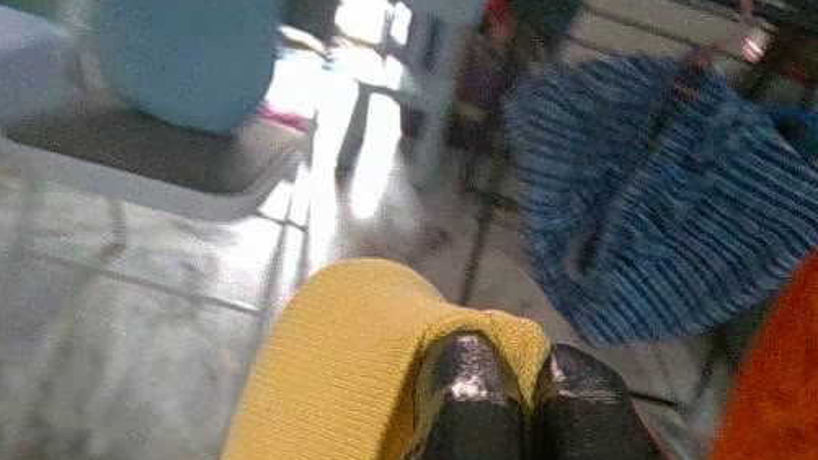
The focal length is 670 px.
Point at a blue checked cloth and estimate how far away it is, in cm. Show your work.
Location: (658, 234)
Opposite edges: (525, 215), (812, 167)
Size in pixels = √((812 − 525)² + (215 − 167)²) = 291 px
Real size ≈ 34.8 cm
Depth = focal length × real size / size in pixels = 670 × 34.8 / 291 = 80.1 cm
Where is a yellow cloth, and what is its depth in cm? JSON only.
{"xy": [322, 428], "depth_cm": 10.2}
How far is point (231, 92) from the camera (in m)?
1.00
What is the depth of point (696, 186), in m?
0.76
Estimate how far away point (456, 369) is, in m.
0.08
